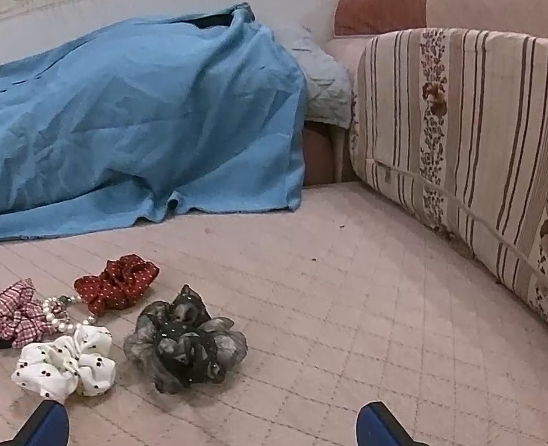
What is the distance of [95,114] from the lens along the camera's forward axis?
54.6 cm

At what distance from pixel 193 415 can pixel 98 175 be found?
1.546 feet

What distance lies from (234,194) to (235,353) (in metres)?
0.404

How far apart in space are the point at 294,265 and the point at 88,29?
2.668 feet

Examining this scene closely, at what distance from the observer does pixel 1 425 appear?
0.195 metres

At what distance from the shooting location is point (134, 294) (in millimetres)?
351

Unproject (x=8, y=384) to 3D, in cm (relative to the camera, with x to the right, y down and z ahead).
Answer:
(-24.2, 13.9, 23.7)

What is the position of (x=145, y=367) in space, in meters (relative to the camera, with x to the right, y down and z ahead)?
(-0.108, 0.120, 0.270)

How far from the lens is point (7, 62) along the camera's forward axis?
27.12 inches

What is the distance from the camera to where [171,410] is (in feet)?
0.790

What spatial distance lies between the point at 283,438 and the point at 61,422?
0.601ft

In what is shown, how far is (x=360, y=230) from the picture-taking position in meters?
0.555

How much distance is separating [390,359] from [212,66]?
1.835ft

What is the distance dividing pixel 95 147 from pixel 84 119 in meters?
0.055

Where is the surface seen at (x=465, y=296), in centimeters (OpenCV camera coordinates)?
(24.5, 7.8, 40.2)

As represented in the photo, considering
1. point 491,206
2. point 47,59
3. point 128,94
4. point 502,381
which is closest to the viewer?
point 502,381

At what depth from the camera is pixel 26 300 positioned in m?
0.307

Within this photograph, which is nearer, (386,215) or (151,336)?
(151,336)

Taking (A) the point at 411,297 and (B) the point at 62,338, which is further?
(A) the point at 411,297

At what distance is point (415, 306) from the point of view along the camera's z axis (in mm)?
378

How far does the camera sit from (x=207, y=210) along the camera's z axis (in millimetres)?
599

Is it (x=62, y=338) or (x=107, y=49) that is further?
(x=107, y=49)

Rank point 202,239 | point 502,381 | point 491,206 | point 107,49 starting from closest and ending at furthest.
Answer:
point 502,381, point 491,206, point 202,239, point 107,49
